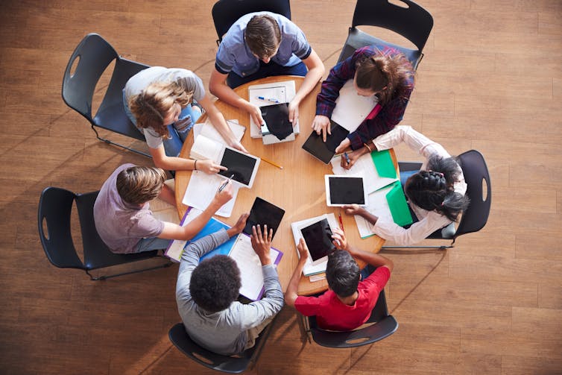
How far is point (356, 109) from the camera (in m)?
2.307
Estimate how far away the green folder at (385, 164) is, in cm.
224.6
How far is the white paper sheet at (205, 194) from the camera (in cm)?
219.7
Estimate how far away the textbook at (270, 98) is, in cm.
235.5
